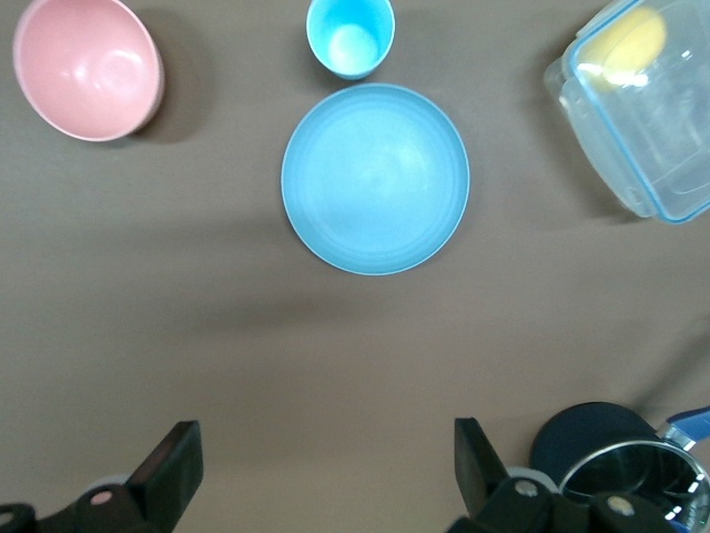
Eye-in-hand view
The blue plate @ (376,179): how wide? Probably around 204 millimeters.
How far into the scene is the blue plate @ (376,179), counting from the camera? Approximately 474 millimeters.
